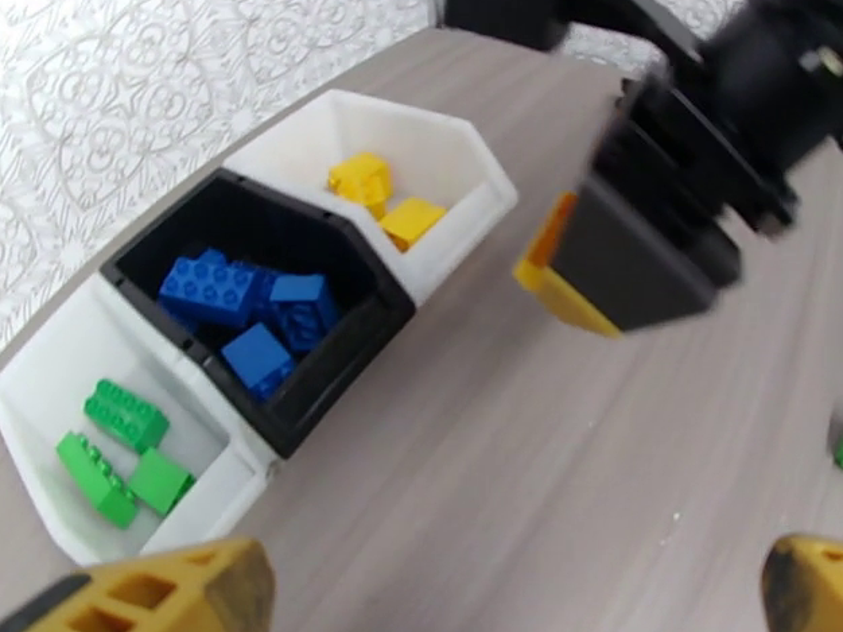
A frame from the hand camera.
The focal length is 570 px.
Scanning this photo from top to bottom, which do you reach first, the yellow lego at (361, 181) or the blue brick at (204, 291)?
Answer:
the yellow lego
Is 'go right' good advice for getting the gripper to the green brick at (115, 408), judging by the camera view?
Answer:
no
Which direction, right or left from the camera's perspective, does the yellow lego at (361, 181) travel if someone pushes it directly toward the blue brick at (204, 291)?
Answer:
left
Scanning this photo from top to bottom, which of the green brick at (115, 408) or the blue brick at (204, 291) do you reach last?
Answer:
the green brick
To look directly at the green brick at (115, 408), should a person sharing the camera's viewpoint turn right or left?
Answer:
left
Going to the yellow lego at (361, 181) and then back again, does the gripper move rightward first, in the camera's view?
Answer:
no
